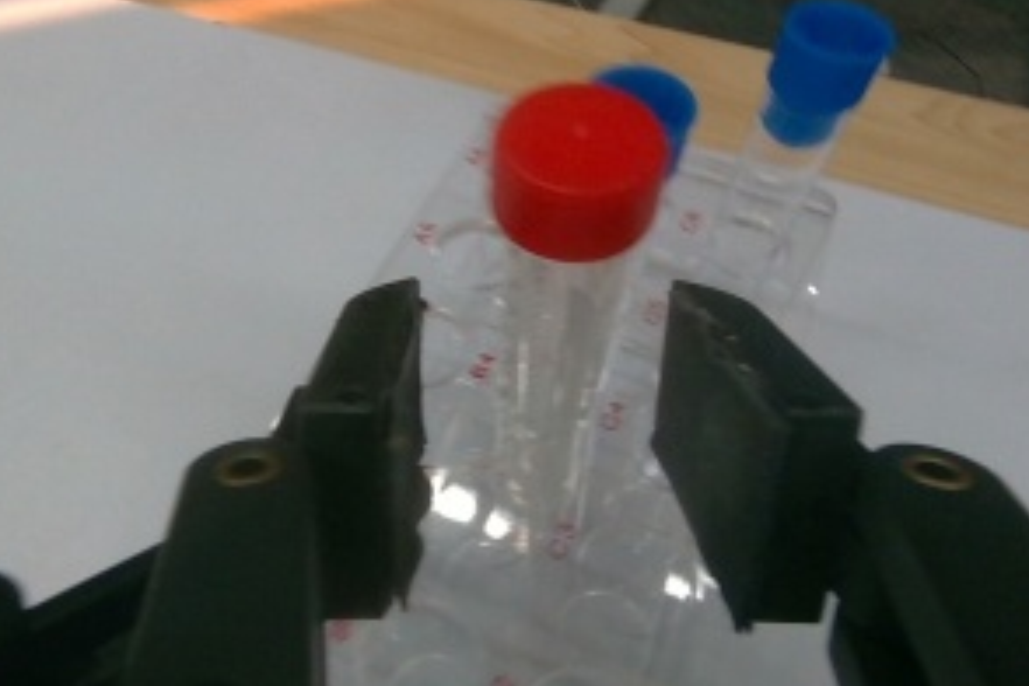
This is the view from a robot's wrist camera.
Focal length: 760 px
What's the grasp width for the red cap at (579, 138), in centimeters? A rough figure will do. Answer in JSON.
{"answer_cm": 2}
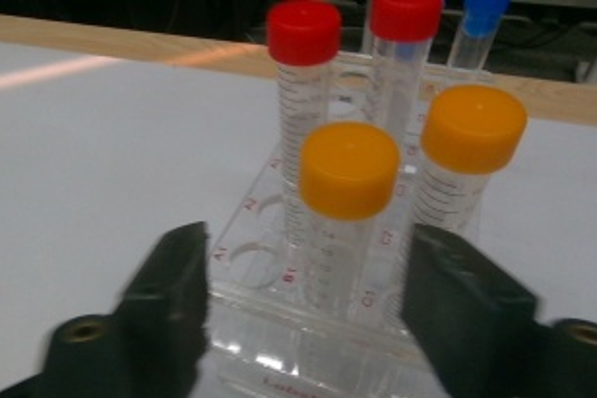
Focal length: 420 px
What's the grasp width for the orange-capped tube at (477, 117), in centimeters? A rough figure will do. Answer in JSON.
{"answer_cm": 2}
